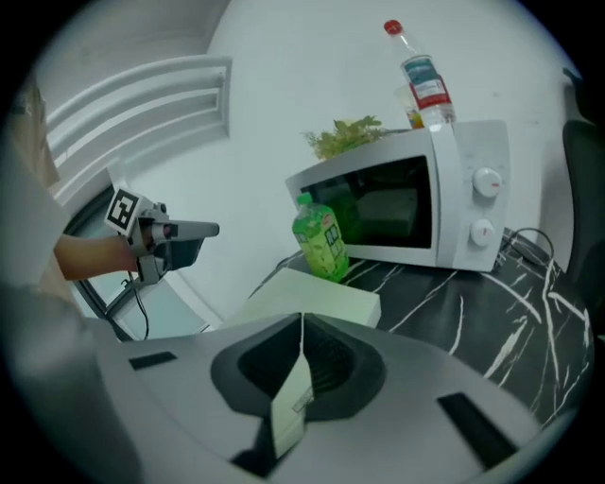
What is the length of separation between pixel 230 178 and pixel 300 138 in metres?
0.779

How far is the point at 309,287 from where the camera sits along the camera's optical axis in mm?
266

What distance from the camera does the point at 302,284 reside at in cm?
28.3

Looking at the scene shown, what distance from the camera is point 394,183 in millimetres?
203

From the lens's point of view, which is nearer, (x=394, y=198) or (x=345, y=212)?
(x=394, y=198)

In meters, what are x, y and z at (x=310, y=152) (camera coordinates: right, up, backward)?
(0.032, 0.437, -0.633)

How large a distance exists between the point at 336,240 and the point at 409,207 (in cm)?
15.8

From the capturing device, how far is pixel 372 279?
0.294m

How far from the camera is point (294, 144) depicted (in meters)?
0.662

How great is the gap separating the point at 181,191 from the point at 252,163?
2.010 ft

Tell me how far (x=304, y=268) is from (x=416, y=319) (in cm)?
31.6

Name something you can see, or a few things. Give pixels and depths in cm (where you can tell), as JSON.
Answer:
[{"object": "folder", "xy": [317, 297], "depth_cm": 23.9}, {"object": "plant", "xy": [345, 138], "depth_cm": 26.9}, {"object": "clear bottle", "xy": [420, 71]}]

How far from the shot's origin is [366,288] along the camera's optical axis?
0.281 m

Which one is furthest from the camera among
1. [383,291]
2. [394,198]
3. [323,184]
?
[323,184]

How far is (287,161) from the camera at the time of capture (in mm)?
758

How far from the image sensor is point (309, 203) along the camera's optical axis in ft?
0.921

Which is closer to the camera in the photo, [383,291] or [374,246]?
[383,291]

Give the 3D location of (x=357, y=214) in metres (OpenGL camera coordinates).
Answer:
(0.113, 0.058, -0.287)
